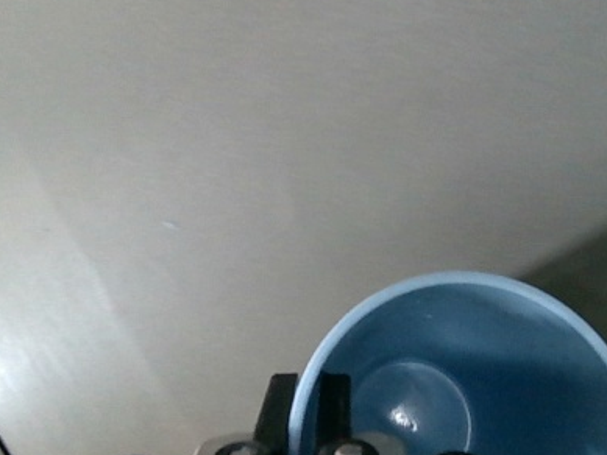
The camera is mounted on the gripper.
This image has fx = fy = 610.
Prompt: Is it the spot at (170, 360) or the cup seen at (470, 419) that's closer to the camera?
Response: the cup seen at (470, 419)

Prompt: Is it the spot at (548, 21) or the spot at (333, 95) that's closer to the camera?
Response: the spot at (548, 21)

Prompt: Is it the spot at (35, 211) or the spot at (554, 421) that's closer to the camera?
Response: the spot at (554, 421)

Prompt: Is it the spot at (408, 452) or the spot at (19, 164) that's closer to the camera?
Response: the spot at (408, 452)

